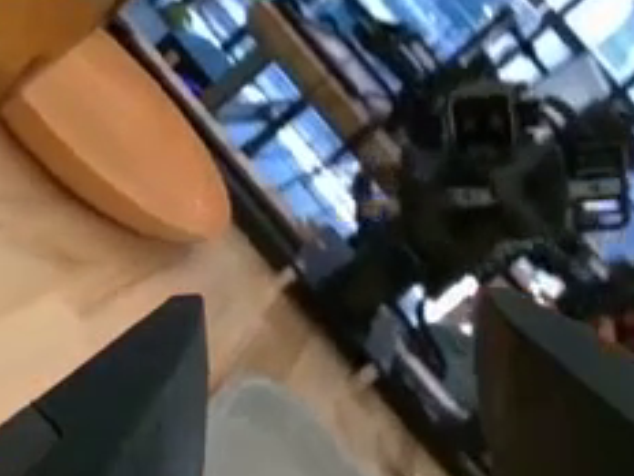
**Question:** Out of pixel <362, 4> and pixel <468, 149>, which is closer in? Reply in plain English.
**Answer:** Between pixel <362, 4> and pixel <468, 149>, the lens is nearest to pixel <468, 149>.

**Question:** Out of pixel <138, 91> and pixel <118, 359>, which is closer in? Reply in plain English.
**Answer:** Between pixel <138, 91> and pixel <118, 359>, the lens is nearest to pixel <118, 359>.

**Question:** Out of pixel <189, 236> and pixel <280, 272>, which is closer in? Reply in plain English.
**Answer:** Between pixel <189, 236> and pixel <280, 272>, the lens is nearest to pixel <189, 236>.

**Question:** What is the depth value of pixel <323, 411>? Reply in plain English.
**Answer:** Pixel <323, 411> appears at a camera distance of 65.1 centimetres.

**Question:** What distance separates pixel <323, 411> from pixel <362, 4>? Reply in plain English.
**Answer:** distance from pixel <323, 411> to pixel <362, 4> is roughly 393.2 centimetres

